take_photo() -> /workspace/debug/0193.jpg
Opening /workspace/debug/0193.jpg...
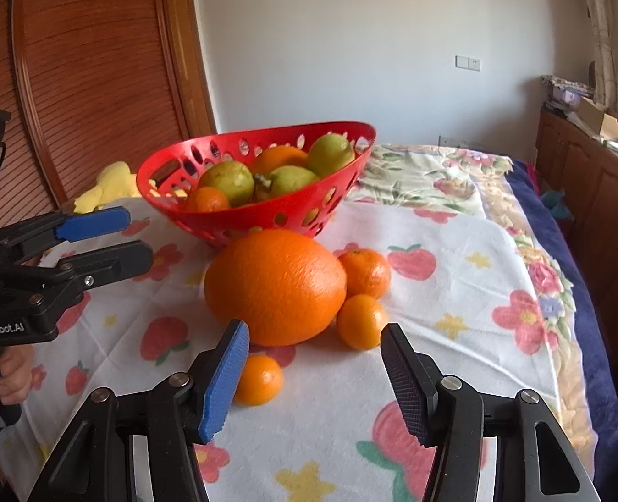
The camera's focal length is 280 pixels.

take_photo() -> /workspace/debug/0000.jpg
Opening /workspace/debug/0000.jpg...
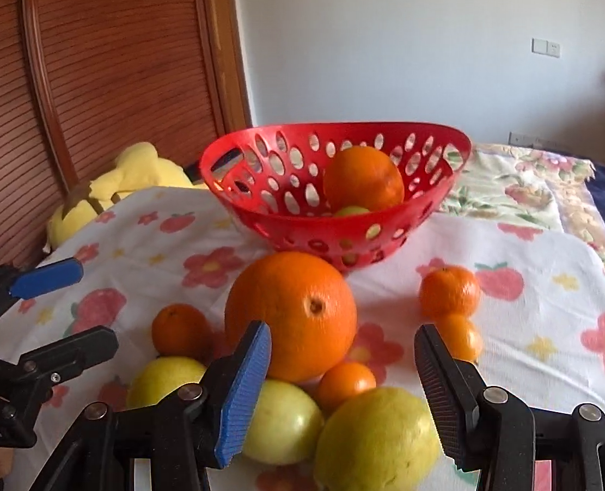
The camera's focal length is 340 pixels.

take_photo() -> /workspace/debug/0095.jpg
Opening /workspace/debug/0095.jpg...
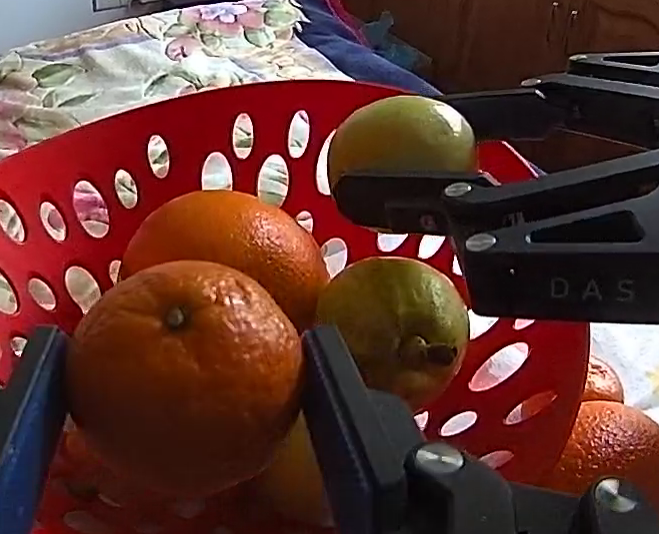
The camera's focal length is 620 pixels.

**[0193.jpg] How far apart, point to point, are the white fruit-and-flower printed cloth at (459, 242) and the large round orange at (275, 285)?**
I'd say 21.0 centimeters.

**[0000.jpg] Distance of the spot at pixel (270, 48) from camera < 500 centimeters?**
Yes.

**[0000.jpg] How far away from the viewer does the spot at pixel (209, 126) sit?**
Around 124.6 centimeters.

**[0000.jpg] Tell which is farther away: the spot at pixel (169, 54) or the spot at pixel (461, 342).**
Farther: the spot at pixel (169, 54)

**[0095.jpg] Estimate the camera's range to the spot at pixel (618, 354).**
About 30.4 centimeters.

